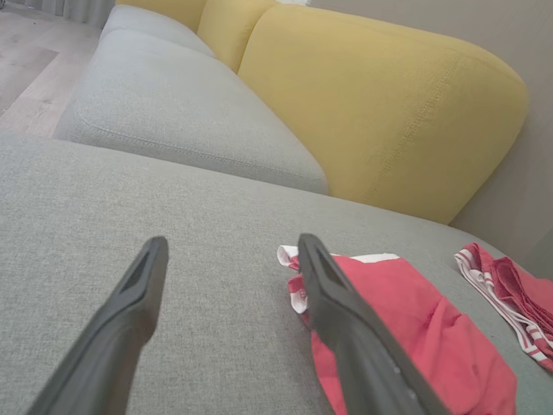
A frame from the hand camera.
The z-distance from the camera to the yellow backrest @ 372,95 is 754 mm.
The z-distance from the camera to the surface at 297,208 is 435 mm.
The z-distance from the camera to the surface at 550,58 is 775 mm.
